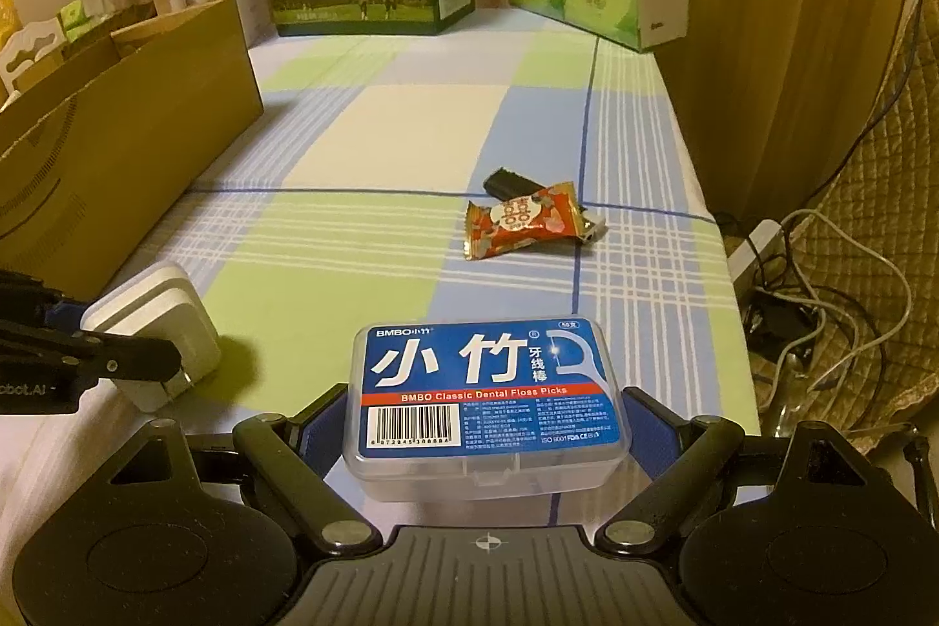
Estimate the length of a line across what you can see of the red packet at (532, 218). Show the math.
Physical span ≈ 6.8 cm
Edges: (466, 232), (578, 209)
Apparent span = sqrt((578 - 466)^2 + (232 - 209)^2) = 114 px
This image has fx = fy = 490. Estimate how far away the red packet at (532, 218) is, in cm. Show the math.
Depth = focal length * physical span / apparent span = 490 * 6.8 / 114 = 29.2 cm
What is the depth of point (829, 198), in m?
0.652
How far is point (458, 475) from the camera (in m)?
0.116
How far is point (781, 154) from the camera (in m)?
0.722
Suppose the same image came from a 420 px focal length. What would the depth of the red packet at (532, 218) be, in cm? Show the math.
Depth = focal length * physical span / apparent span = 420 * 6.8 / 114 = 25.1 cm
